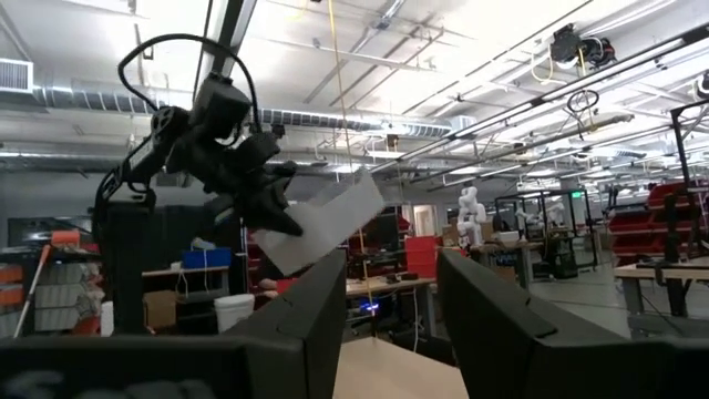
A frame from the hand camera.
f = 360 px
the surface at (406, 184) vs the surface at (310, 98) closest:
surface at (310, 98)
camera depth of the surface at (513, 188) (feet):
17.2
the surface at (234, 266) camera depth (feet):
12.7
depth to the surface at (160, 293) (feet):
11.5
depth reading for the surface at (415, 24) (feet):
10.1
